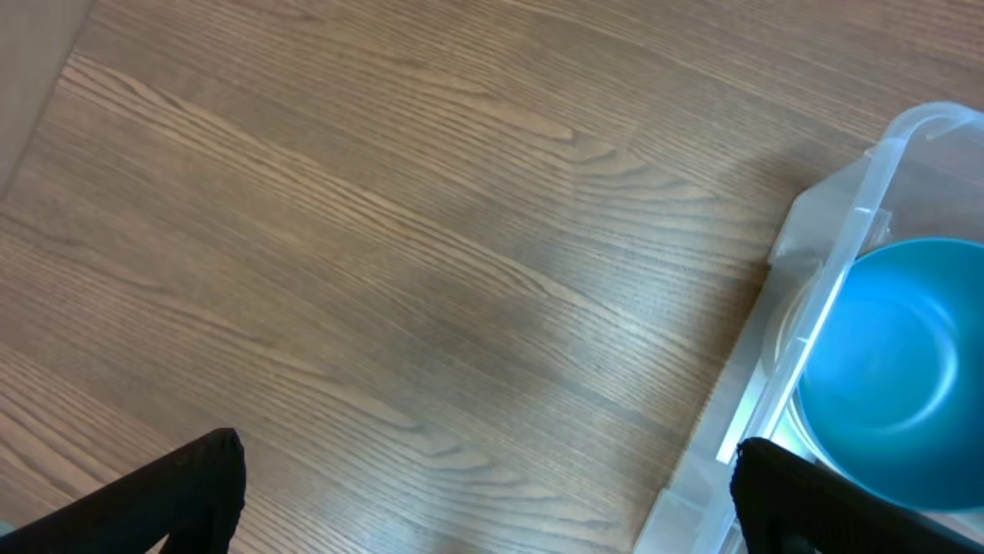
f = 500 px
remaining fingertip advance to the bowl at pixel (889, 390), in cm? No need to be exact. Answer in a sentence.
The forward distance from the fingertips along the approach axis to the bowl at pixel (889, 390) is 22 cm.
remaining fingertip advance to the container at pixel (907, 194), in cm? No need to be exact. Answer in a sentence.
The forward distance from the fingertips along the approach axis to the container at pixel (907, 194) is 28 cm.
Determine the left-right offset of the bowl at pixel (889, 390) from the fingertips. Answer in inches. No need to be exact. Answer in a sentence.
The lateral move that lines the hand up with the bowl at pixel (889, 390) is 12 in to the right.
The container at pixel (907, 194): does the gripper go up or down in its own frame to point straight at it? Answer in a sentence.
For pointing at the container at pixel (907, 194), the required vertical shift in the end effector's frame is down.
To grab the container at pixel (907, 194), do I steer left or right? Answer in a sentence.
The container at pixel (907, 194) is positioned to the gripper's right.
